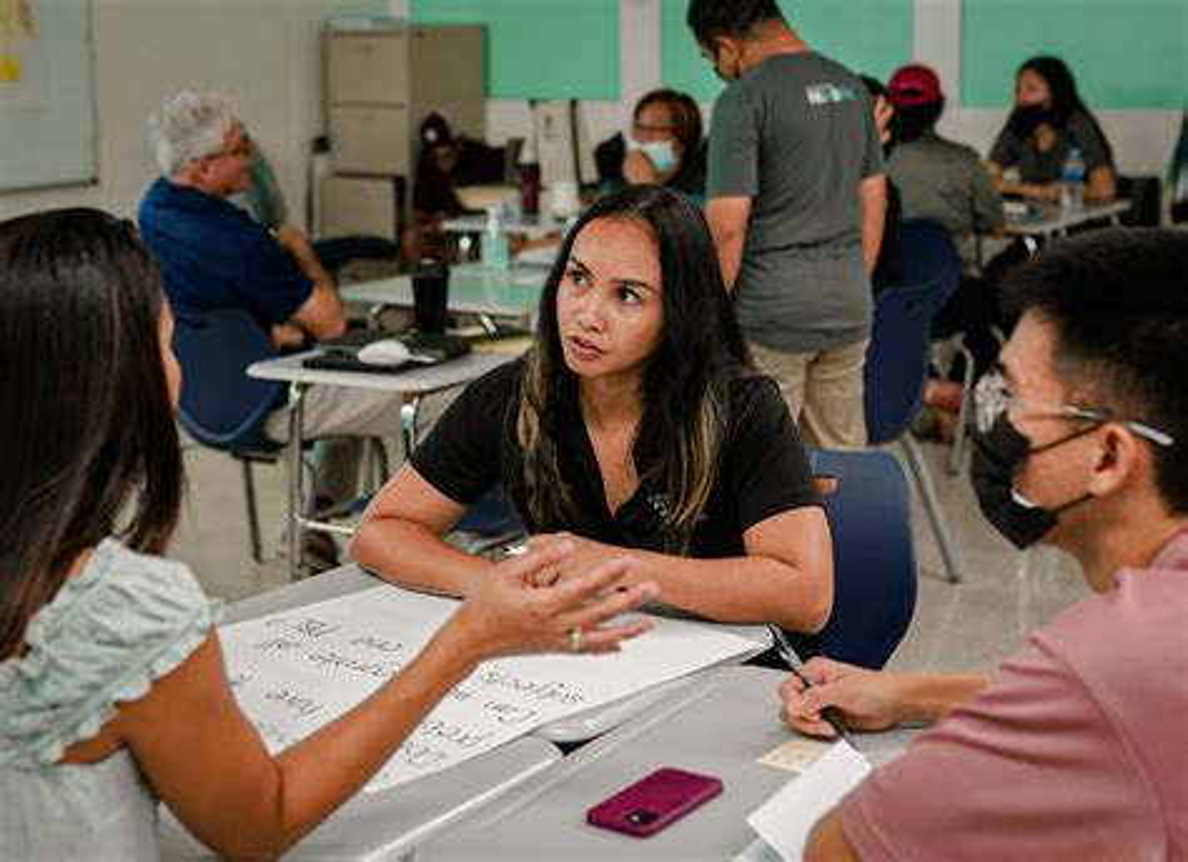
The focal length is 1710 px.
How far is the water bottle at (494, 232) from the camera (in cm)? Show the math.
Edges: (492, 205), (496, 269)
Real size across the view: about 20.6 cm
Size in the image = sqrt((496 - 492)^2 + (269 - 205)^2) = 64 px
Depth = focal length * real size / size in the image = 1710 * 20.6 / 64 = 550.4 cm
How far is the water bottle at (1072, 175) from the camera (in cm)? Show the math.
Edges: (1074, 146), (1071, 211)
Real size across the view: about 26.4 cm
Size in the image = sqrt((1074 - 1071)^2 + (211 - 146)^2) = 65 px
Depth = focal length * real size / size in the image = 1710 * 26.4 / 65 = 694.5 cm
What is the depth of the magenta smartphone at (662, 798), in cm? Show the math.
Edges: (585, 821), (722, 784)
Real size across the view: about 12.6 cm
Size in the image = sqrt((722 - 585)^2 + (821 - 784)^2) = 142 px
Depth = focal length * real size / size in the image = 1710 * 12.6 / 142 = 151.7 cm
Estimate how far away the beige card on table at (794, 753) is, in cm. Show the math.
Edges: (758, 762), (831, 745)
Real size across the view: about 7.2 cm
Size in the image = sqrt((831 - 758)^2 + (762 - 745)^2) = 75 px
Depth = focal length * real size / size in the image = 1710 * 7.2 / 75 = 164.2 cm
